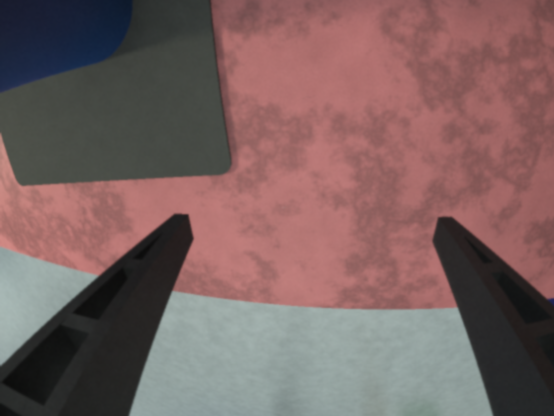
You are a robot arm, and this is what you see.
Before grasping the mug near [57, 13], does the gripper need to go left?
(A) No (B) Yes
Answer:
B
From the tips of the fingers, how far forward along the approach axis is the mug near [57, 13]?
(A) 2.9 cm (B) 4.4 cm
Answer:
B
Does the spot at [7, 88] lie left or right of the jaws?
(A) right (B) left
Answer:
B
